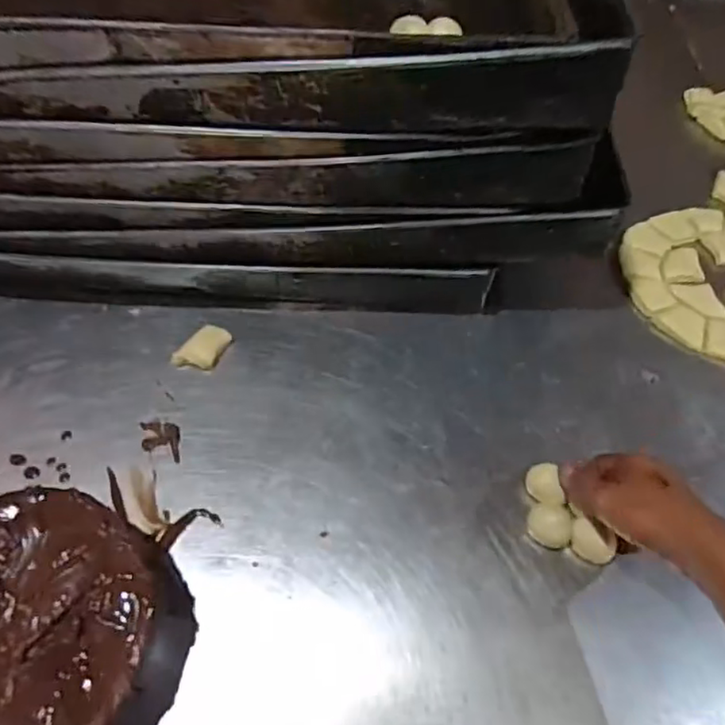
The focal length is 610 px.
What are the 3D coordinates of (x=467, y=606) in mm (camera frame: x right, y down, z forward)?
(81, 189, 483)

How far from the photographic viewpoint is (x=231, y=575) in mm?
490

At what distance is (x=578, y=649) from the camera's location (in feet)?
1.548

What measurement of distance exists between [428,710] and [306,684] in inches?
3.50

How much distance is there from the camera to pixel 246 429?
0.565m

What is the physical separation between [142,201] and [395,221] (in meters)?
0.217

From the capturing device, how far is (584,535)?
1.643ft

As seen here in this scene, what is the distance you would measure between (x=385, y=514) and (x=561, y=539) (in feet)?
0.469

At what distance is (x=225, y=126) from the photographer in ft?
1.496

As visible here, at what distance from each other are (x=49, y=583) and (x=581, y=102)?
0.496 meters

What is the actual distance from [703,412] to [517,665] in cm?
28.9

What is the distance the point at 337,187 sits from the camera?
1.615ft

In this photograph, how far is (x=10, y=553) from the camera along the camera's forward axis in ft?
1.397

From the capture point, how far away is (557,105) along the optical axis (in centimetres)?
43.0

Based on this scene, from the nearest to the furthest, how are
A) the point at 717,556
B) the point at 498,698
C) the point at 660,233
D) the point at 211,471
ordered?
the point at 717,556
the point at 498,698
the point at 211,471
the point at 660,233

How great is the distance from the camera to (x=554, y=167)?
0.478m

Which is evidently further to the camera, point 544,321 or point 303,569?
point 544,321

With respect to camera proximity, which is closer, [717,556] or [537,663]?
[717,556]

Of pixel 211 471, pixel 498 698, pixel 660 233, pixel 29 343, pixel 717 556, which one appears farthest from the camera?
pixel 660 233

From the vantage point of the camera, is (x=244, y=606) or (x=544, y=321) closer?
(x=244, y=606)

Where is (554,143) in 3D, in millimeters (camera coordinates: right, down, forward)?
(145, -166, 457)

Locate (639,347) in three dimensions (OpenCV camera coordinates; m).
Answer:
(0.278, -0.016, 0.612)

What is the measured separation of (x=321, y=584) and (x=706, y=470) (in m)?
0.348
